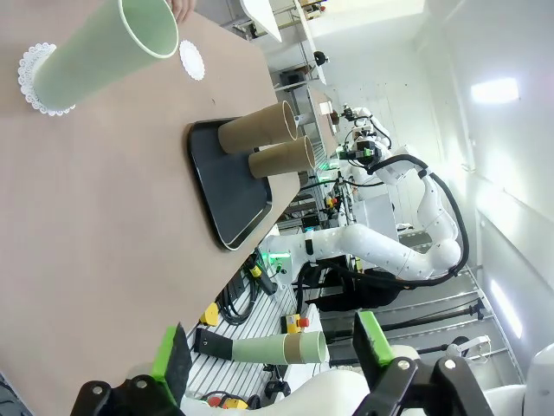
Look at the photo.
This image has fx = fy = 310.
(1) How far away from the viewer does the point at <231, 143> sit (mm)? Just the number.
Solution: 653
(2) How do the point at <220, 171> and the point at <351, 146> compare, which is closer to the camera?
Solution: point at <220, 171>
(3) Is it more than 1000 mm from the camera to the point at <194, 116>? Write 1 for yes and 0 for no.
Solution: 0
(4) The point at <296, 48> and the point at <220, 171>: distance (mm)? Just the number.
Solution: 3821
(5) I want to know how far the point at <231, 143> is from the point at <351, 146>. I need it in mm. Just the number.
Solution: 605
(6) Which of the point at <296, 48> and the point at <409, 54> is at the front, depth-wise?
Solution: point at <296, 48>
